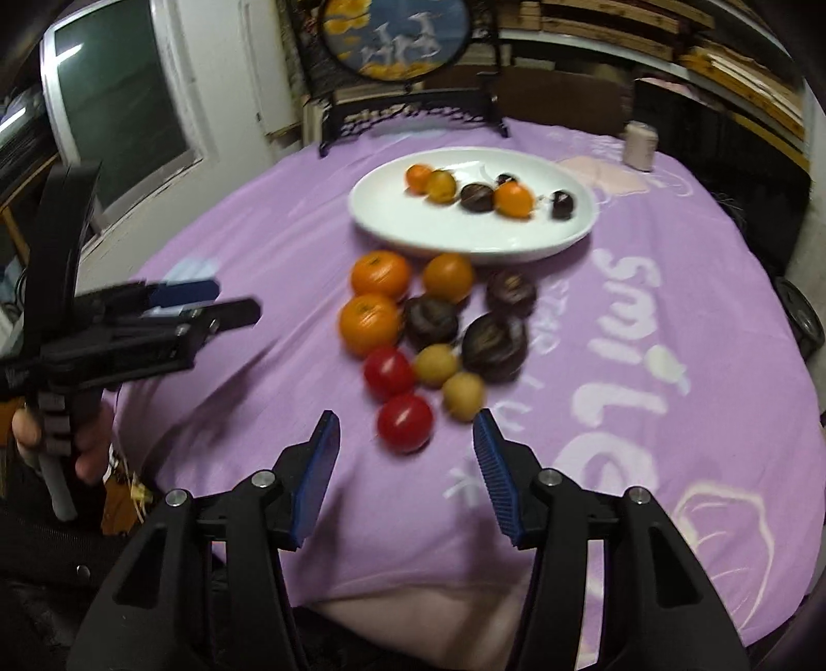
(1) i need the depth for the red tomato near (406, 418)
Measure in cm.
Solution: 15.2
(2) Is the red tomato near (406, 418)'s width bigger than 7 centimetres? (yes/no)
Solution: no
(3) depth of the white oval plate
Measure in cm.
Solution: 30.1
